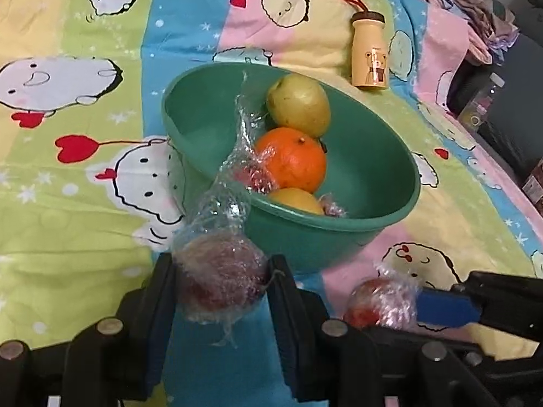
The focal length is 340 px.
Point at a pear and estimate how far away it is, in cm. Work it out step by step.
Location: (299, 101)
Edge pixels: (267, 92), (331, 115)
Apparent span = √((331 - 267)² + (115 - 92)²) = 68 px
True span ≈ 6.1 cm
Distance = focal length · true span / apparent span = 340 · 6.1 / 68 = 30.5 cm
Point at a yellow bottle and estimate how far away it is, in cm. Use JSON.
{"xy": [371, 52], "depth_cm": 50.4}
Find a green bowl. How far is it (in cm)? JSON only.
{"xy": [335, 243], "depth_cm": 18.1}
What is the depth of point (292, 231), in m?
0.173
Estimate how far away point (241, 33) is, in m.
0.494
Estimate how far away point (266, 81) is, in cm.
31.3
